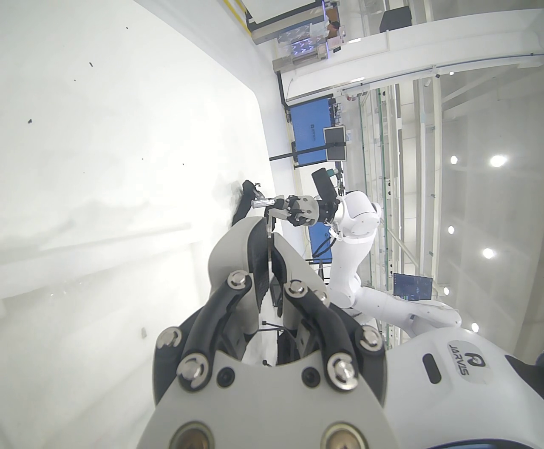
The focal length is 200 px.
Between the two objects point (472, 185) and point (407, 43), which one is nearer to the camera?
point (407, 43)

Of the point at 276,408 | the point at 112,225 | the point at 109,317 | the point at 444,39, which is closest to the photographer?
the point at 276,408

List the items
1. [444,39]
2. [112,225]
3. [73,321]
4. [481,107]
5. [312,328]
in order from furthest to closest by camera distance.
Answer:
[481,107] > [444,39] > [112,225] > [73,321] > [312,328]

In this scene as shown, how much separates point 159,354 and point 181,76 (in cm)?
44.1

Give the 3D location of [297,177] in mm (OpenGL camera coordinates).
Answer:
(662, 1111, -4238)

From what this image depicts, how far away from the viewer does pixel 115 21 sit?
0.759ft

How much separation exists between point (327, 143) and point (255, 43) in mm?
2011

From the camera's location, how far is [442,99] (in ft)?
11.844

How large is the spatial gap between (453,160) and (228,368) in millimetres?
5422

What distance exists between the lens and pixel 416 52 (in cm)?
274.7

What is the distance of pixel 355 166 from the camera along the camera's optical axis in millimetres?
4629

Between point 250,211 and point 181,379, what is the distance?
52.3 cm

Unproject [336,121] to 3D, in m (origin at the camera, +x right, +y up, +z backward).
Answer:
(1.332, 2.040, -3.738)

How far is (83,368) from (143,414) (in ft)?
0.313

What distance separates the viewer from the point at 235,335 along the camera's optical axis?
8.6 centimetres

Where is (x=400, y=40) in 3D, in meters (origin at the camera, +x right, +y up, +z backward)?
(2.017, 2.844, -2.767)

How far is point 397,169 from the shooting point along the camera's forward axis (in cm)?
438.6

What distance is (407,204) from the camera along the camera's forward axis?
451.9 centimetres

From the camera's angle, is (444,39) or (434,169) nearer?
(444,39)

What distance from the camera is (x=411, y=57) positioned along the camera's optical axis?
278.9 cm

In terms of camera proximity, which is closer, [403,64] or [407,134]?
[403,64]

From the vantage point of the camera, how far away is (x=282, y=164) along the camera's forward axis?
3.610 m

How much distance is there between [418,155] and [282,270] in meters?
5.262
